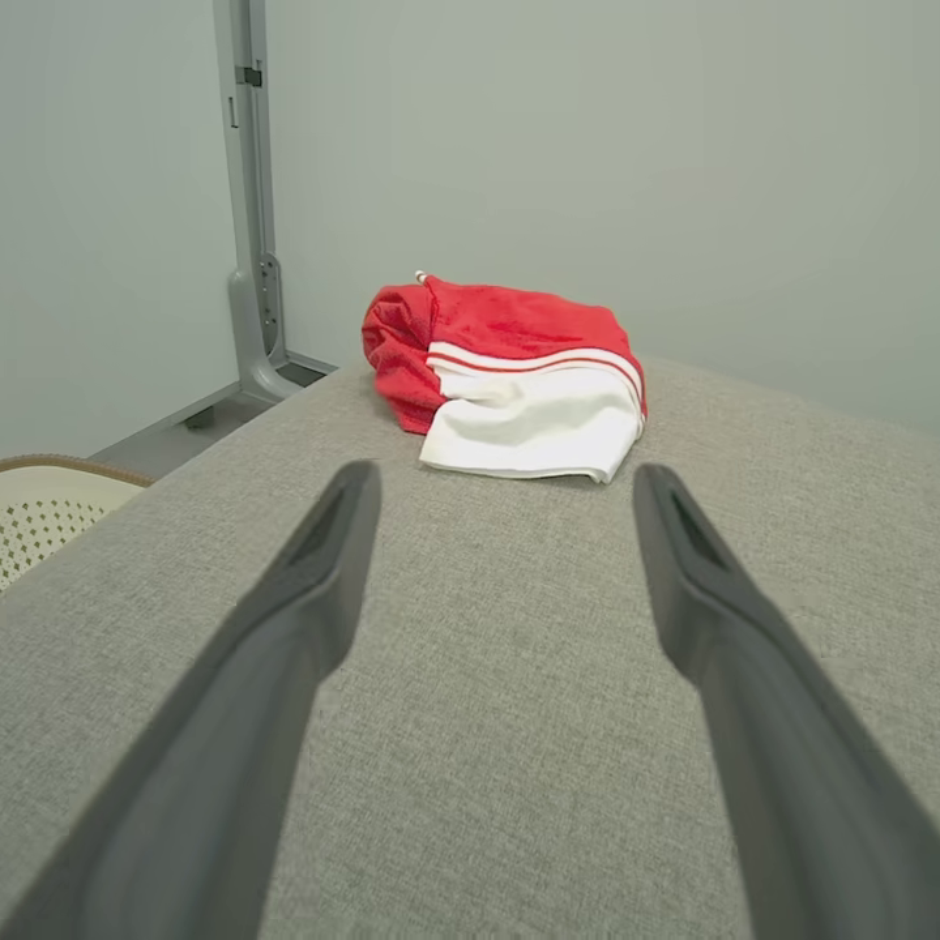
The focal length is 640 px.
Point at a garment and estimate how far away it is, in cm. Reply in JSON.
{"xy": [513, 415], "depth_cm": 33.8}
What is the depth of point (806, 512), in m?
0.34
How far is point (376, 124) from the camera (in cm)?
83.9
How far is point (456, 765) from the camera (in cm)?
21.4
